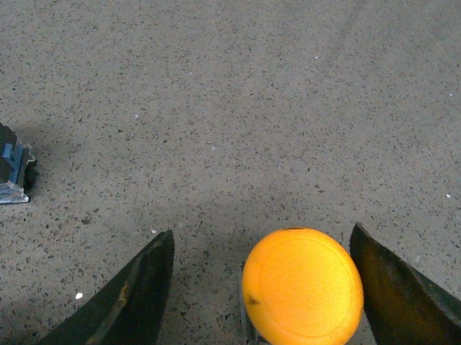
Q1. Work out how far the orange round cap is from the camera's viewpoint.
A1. Approximately 7.9 centimeters.

